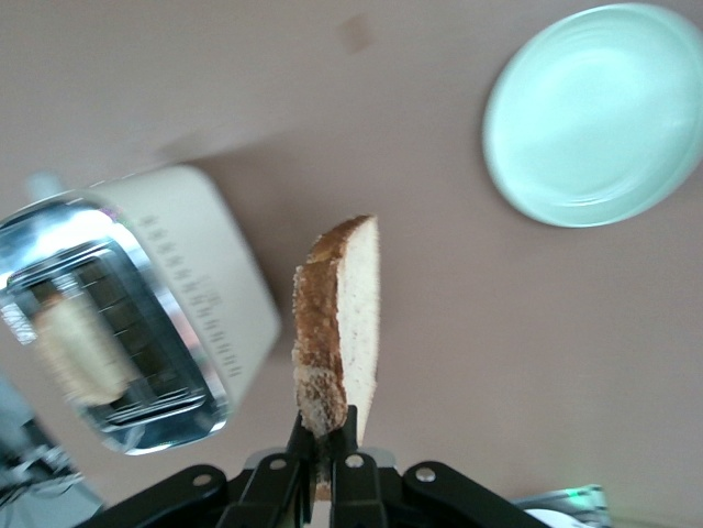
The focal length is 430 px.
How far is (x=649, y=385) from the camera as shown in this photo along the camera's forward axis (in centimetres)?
52.0

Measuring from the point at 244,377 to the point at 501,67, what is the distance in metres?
0.396

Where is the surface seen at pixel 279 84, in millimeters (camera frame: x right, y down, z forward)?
(-79, -193, 443)

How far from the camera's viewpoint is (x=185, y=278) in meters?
0.375

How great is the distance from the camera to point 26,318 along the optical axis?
36.7cm

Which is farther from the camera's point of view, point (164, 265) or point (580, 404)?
point (580, 404)

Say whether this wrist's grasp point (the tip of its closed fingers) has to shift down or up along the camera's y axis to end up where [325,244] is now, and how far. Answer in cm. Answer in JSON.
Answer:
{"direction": "up", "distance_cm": 7.3}

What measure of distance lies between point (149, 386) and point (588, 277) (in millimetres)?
473

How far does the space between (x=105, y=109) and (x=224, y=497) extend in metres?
0.502

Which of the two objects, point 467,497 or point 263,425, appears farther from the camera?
point 263,425

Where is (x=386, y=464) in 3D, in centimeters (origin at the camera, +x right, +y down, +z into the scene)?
(0.9, 5.7, 12.4)

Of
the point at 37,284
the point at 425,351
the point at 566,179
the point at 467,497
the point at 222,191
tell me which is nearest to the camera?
the point at 467,497

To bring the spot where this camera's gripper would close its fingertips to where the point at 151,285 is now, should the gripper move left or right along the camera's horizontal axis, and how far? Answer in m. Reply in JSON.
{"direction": "left", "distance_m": 0.155}

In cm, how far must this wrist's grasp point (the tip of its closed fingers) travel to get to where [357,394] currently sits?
3.1

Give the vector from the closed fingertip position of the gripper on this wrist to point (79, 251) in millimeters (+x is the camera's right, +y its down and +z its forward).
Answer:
(-208, -76, 171)

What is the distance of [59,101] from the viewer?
0.479m

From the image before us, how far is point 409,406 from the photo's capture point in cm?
57.6

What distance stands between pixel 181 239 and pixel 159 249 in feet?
0.109

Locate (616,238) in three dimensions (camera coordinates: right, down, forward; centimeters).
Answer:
(28.5, -3.3, 45.9)

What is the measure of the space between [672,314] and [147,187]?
1.886ft

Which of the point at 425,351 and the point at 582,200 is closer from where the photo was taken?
the point at 582,200

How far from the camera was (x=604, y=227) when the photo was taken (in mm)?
457

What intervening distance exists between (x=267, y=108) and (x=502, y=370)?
41.9 centimetres

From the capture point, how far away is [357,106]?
1.451 feet

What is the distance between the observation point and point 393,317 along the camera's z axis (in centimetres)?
52.9

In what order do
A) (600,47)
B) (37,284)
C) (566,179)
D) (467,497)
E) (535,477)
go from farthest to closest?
1. (535,477)
2. (566,179)
3. (600,47)
4. (37,284)
5. (467,497)

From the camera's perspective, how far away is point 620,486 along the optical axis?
58.4 centimetres
